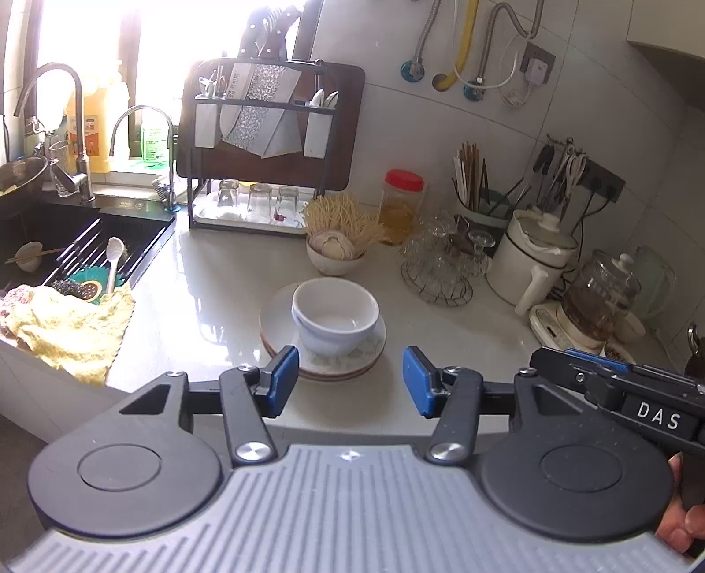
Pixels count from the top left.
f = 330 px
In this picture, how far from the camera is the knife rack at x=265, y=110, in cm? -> 55.4 cm
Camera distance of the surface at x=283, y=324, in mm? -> 493 mm
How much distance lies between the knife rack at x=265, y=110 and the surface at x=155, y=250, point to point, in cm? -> 35.6 cm
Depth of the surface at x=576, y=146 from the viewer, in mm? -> 733 mm
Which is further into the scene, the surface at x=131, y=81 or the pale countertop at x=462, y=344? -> the surface at x=131, y=81
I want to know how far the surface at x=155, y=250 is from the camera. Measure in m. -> 0.592 m
